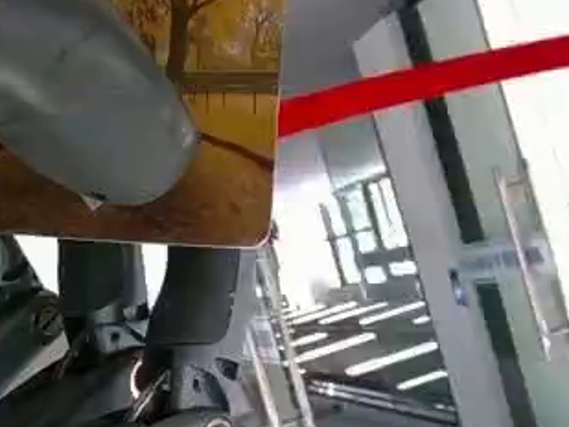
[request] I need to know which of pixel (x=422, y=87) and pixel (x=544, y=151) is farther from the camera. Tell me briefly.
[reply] Of pixel (x=422, y=87) and pixel (x=544, y=151), the one farther from the camera is pixel (x=544, y=151).
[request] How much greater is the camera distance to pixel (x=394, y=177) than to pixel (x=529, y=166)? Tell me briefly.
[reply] Behind pixel (x=529, y=166), at a greater camera distance, sits pixel (x=394, y=177), by 1.08 metres.
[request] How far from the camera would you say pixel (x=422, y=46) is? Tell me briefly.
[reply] The z-distance from the camera to pixel (x=422, y=46) is 3.78 metres.
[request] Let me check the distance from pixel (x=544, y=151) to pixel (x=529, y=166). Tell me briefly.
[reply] The segment joining pixel (x=544, y=151) and pixel (x=529, y=166) has a length of 0.09 metres.
